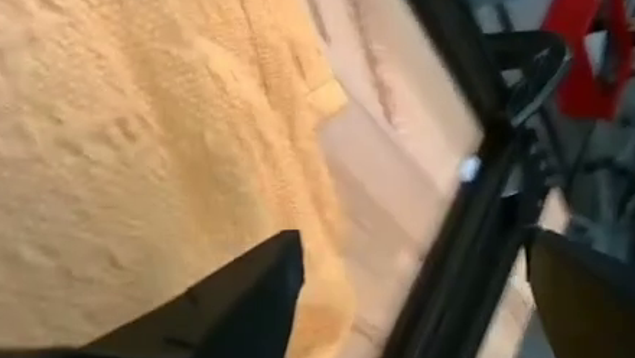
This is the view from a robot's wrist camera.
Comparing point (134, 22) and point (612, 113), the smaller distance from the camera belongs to point (134, 22).
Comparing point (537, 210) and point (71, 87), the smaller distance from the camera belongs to point (71, 87).
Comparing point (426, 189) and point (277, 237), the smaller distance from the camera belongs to point (277, 237).
